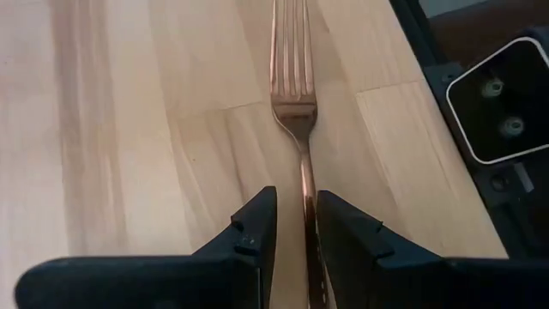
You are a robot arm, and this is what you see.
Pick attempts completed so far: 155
Depth to the surface at (11, 192), please. Report lengths in mm. A rough figure will do. Answer: 115
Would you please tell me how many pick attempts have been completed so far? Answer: So far, 155 pick attempts have been completed.
Can you tell if the fork located at (292, 94) is closer to the camera than the surface at (270, 198)? Answer: nope
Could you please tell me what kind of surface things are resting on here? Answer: A light wooden surface
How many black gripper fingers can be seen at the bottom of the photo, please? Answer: There are two black gripper fingers.
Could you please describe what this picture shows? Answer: The picture shows a copper-coloured fork lying on a light wooden surface.
Find the distance between the surface at (67, 90) and the camera. Report lengths in mm. A rough figure will do. Answer: 129
Tell me the distance from the viewpoint to the surface at (417, 190). Report lengths in mm. A rough figure will do. Answer: 133
